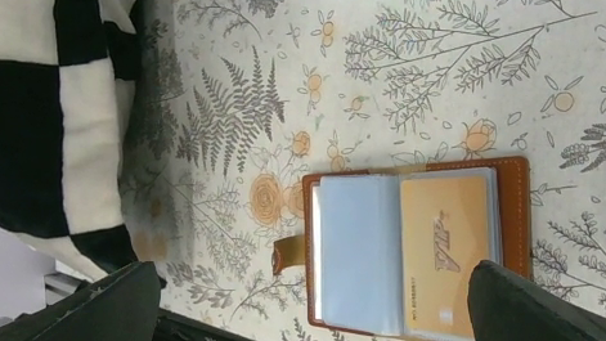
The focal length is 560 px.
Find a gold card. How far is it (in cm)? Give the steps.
Location: (443, 202)
Opposite edges: (443, 178), (448, 335)
Span in the image = √((448 − 443)² + (335 − 178)²) = 157 px
Real span ≈ 8.5 cm
Distance from the camera = focal length × real span ÷ span in the image = 560 × 8.5 ÷ 157 = 30.3 cm
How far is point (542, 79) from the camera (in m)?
0.270
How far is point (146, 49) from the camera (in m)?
0.552
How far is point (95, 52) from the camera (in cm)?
45.2
